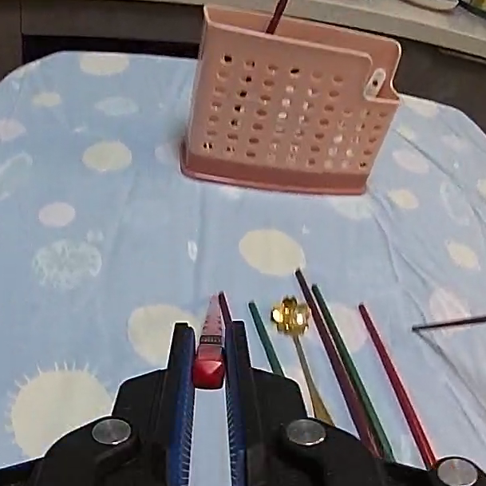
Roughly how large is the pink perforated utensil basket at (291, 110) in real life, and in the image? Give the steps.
Real span ≈ 16.0 cm
Opposite edges: (280, 191), (307, 21)
Span in the image = √((307 - 280)² + (191 - 21)²) = 172 px
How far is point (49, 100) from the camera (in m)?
0.521
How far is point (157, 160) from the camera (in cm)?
46.0
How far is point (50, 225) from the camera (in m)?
0.372
